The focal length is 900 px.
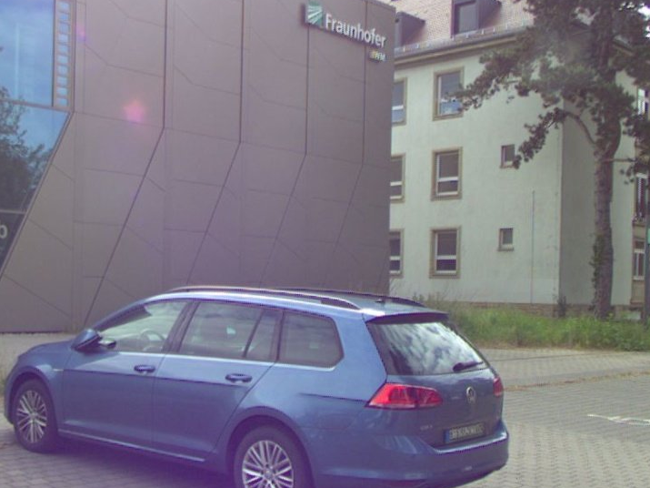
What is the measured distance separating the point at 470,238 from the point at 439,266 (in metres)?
2.00

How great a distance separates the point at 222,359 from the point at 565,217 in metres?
34.4

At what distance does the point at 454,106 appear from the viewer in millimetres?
42704

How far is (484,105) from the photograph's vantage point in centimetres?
4148

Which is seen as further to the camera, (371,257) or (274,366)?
(371,257)

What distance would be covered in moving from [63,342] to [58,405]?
0.52 meters

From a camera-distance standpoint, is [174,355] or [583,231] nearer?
[174,355]

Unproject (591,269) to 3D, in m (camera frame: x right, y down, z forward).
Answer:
(10.98, 1.10, 40.88)

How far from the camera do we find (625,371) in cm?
1794

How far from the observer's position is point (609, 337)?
83.3 feet

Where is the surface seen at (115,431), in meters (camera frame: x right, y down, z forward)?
(-1.62, 1.40, 6.81)

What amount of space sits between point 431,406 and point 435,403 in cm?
5

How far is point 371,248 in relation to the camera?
1135 inches

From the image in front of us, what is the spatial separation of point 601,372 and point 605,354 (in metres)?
4.78

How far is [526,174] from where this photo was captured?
1580 inches

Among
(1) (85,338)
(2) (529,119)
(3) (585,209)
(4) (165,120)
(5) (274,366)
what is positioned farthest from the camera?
(3) (585,209)

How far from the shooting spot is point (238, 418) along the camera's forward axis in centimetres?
614

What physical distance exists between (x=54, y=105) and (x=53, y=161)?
124 centimetres

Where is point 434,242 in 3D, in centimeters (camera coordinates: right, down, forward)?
(476, -3, 4265)

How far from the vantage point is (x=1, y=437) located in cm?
766

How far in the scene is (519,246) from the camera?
40.7 metres

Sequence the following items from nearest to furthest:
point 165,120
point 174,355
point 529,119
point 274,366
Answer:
point 274,366 → point 174,355 → point 165,120 → point 529,119

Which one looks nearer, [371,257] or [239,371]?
[239,371]
